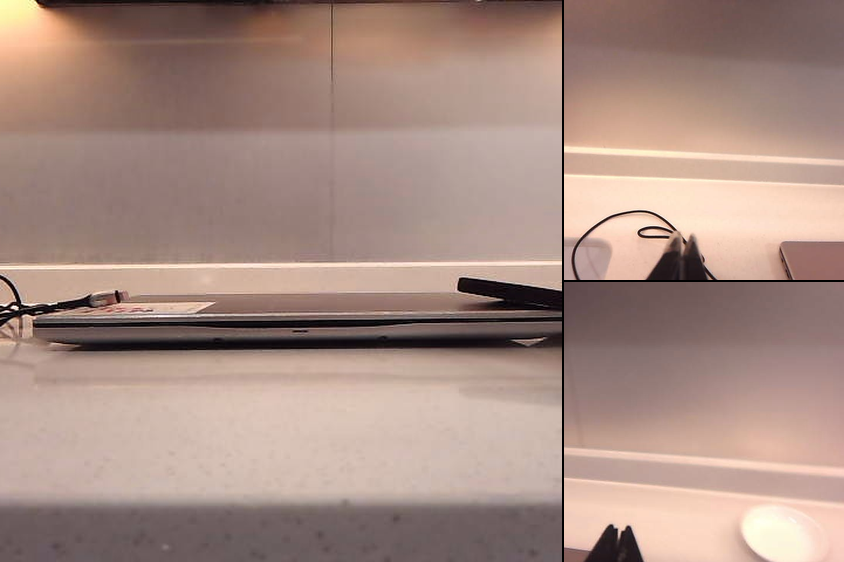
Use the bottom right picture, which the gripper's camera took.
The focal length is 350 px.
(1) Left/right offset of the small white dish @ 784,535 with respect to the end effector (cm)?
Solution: 17.6 cm to the right
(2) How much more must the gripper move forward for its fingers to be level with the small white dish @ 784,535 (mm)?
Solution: About 244 mm
